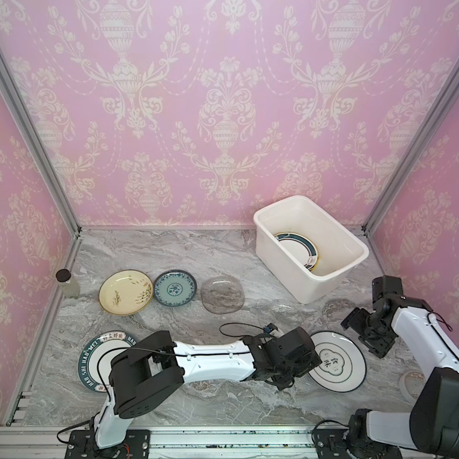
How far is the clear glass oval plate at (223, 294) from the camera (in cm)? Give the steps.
Edge pixels: (201, 294), (245, 294)
Real span ≈ 15.3 cm
Span in pixels = 245 - 201 = 44 px
Focal length ≈ 310 px
Depth = focal length × real span / span in pixels = 310 × 15.3 / 44 = 107.8 cm
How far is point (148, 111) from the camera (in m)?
0.911
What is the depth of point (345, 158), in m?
1.030
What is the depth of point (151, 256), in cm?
115.0
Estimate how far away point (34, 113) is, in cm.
91.6
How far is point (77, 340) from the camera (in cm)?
93.5
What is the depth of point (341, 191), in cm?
112.9
